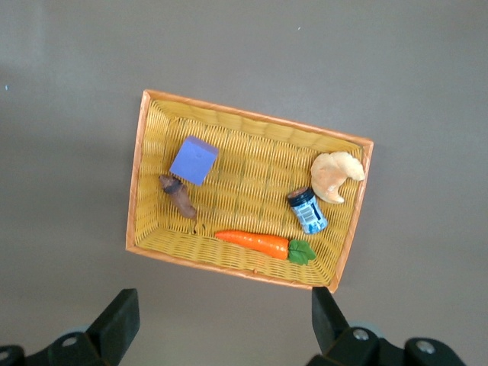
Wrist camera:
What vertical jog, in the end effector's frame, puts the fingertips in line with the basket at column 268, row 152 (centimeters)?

up by 7.3

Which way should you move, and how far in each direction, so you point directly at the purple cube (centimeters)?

left by 6.9 and up by 6.4

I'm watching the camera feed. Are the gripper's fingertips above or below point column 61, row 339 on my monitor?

above

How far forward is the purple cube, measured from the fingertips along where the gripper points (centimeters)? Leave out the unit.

33.6

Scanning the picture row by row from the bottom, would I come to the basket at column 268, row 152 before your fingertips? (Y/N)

N

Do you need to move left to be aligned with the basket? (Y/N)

N

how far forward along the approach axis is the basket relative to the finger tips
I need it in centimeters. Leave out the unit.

39.8

